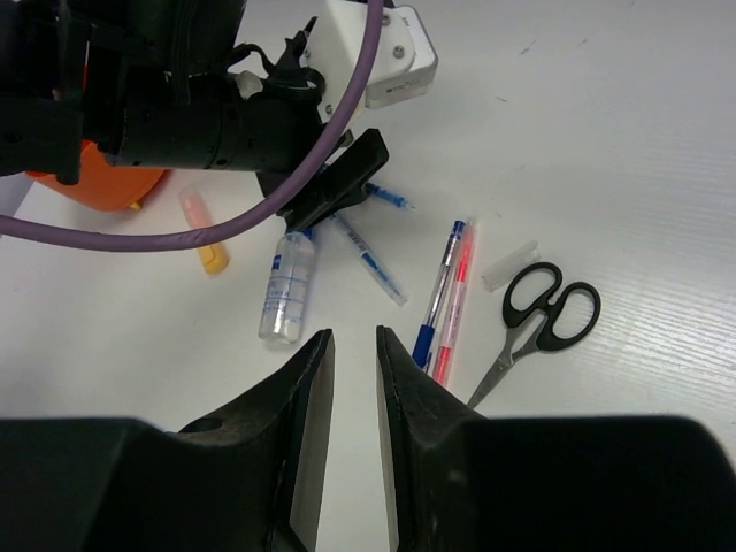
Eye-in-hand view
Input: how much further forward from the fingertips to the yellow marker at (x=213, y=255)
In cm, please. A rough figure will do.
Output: Something like 21 centimetres.
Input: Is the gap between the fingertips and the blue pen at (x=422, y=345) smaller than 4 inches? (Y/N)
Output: N
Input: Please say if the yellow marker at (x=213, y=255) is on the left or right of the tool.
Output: The yellow marker at (x=213, y=255)? left.
